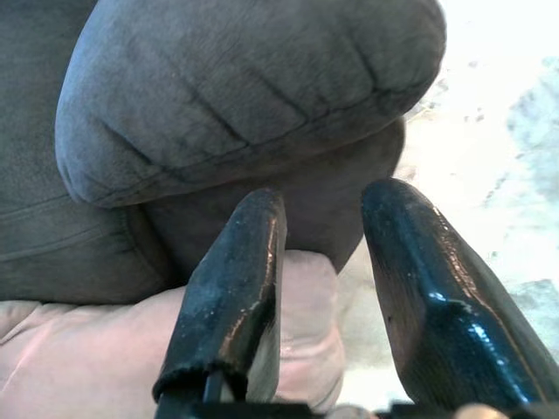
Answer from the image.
Point <266, 140> sits 19.1 cm from the camera.
Looking at point <97, 91> and point <547, 316>, what sits nearer the lens is point <97, 91>.
distance from point <66, 21> to point <372, 101> is roughly 36.5 cm
The camera depth at point <66, 21> is 37.6 cm.
In camera coordinates, point <372, 101> has a depth of 18.8 cm.
